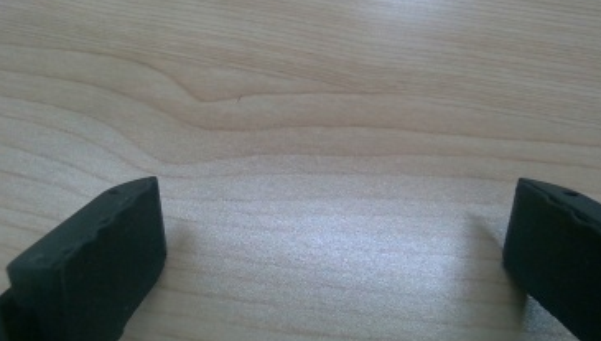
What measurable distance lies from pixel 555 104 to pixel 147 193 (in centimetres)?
13.2

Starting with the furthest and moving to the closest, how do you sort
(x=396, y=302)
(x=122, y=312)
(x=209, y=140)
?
(x=209, y=140)
(x=396, y=302)
(x=122, y=312)

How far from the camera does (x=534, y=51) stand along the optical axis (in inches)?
5.22

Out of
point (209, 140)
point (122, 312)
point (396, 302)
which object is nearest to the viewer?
point (122, 312)

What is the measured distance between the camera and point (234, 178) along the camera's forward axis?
11.0 cm

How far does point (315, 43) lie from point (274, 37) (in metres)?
0.016

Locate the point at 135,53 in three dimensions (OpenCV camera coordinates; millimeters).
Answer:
(-61, -43, 133)

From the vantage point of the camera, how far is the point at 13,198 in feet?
0.349

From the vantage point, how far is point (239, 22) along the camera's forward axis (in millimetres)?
139

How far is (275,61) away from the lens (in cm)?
13.1

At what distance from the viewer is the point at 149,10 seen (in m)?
0.143

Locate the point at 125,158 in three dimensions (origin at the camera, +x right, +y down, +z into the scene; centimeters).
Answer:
(-5.5, -0.4, 11.2)

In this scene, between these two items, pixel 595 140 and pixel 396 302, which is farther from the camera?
pixel 595 140

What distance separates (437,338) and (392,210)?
0.035 meters

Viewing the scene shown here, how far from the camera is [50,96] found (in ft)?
0.406

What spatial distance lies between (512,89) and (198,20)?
12.0cm

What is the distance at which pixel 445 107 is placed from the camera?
0.122 metres

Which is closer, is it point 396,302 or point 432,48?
point 396,302

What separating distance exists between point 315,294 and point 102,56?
11.3 cm

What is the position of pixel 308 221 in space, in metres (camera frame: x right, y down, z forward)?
(0.002, 0.015, 0.104)

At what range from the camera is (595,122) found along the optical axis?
119mm

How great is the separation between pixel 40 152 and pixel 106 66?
3.8 cm
